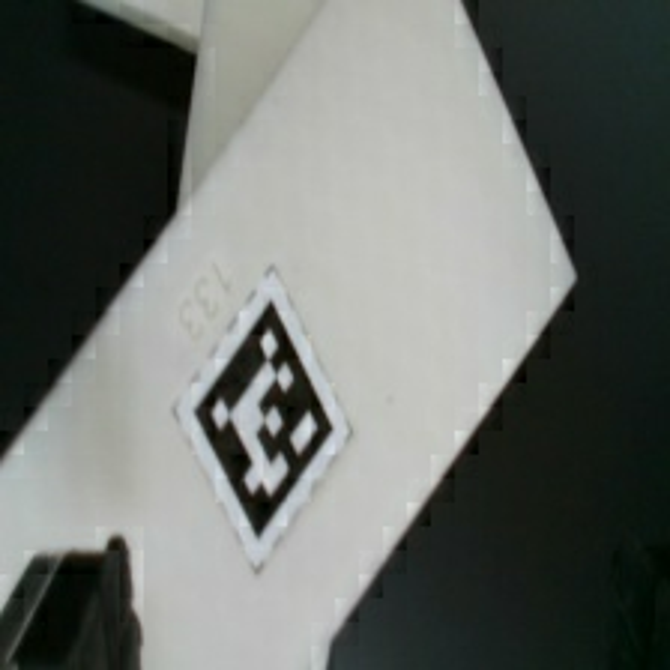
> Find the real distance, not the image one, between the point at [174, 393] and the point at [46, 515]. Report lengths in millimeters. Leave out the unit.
28
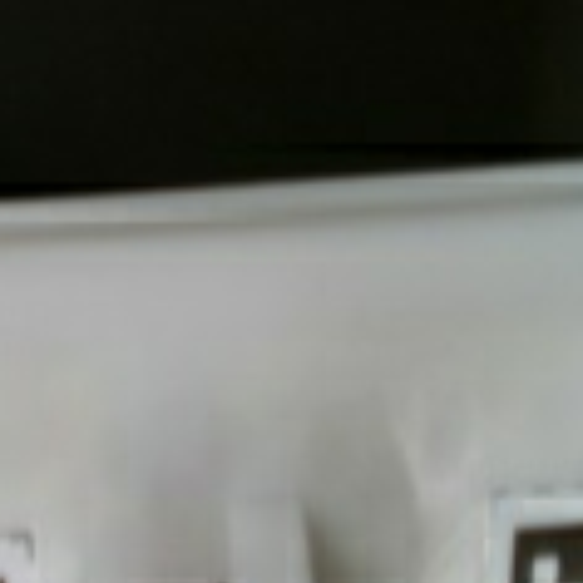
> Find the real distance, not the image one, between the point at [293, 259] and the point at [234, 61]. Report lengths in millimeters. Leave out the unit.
32
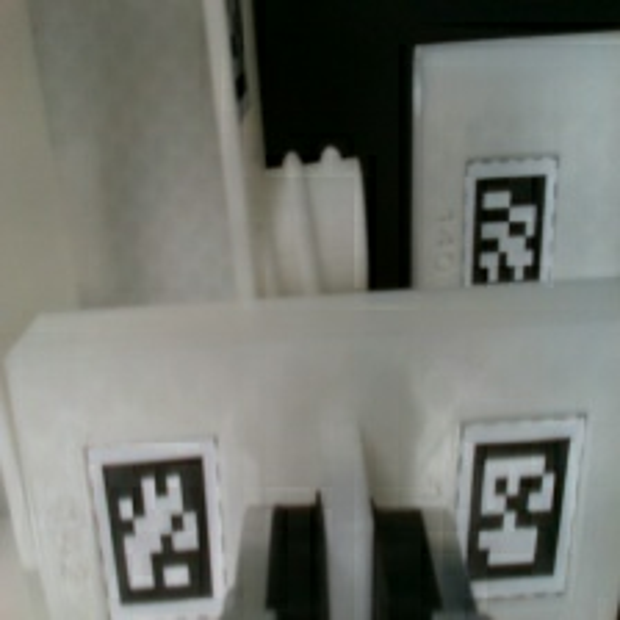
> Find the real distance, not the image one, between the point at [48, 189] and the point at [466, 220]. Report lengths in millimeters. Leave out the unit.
127
